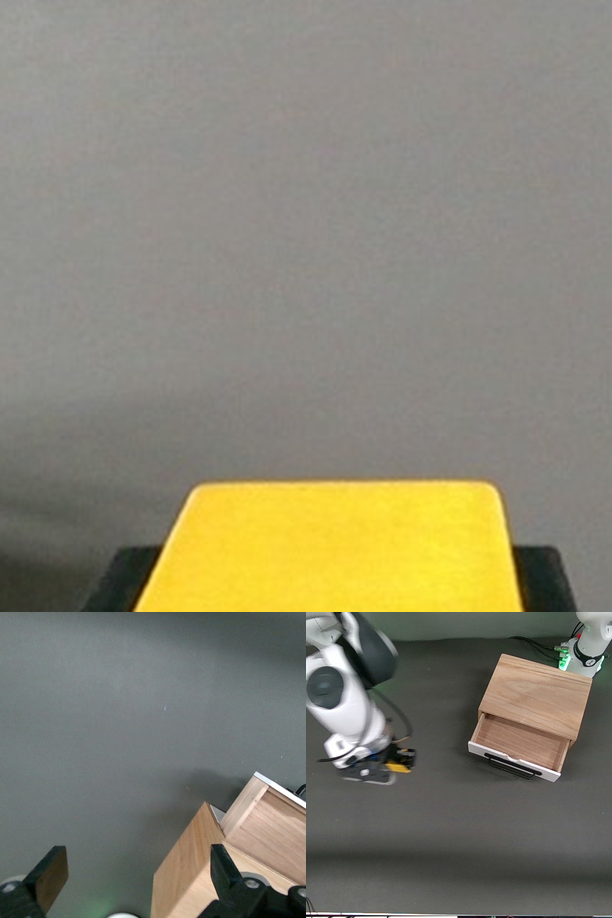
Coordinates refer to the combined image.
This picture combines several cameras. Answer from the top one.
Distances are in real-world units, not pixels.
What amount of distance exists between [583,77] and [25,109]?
25.8cm

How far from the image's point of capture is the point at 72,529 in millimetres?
541

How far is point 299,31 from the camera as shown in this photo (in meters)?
0.469

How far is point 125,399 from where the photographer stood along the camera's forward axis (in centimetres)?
52.1

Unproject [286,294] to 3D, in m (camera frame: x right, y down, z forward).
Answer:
(-0.009, -0.006, 0.498)

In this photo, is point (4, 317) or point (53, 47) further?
point (4, 317)

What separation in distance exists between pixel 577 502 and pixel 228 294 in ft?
0.638

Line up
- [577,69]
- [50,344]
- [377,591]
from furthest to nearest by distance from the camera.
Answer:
[50,344] → [577,69] → [377,591]

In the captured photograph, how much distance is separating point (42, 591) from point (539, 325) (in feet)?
0.937

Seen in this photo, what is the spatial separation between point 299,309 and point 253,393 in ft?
0.157

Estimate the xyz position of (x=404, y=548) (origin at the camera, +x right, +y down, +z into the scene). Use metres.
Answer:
(0.014, 0.034, 0.150)

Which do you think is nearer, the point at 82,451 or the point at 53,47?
the point at 53,47

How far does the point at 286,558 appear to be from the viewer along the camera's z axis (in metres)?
0.147

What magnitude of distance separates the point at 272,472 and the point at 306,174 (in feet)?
0.482

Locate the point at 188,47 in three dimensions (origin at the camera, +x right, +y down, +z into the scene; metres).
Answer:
(-0.053, -0.118, 0.478)

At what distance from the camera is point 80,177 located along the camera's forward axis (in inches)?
19.65

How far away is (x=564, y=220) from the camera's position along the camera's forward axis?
1.545 ft

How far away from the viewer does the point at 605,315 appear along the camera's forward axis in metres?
0.478

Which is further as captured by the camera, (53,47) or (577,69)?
(53,47)

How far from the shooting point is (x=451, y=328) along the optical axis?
1.608 feet

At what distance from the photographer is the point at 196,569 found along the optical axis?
0.144 meters

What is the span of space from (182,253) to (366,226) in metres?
0.088

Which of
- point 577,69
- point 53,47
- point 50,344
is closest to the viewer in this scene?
point 577,69
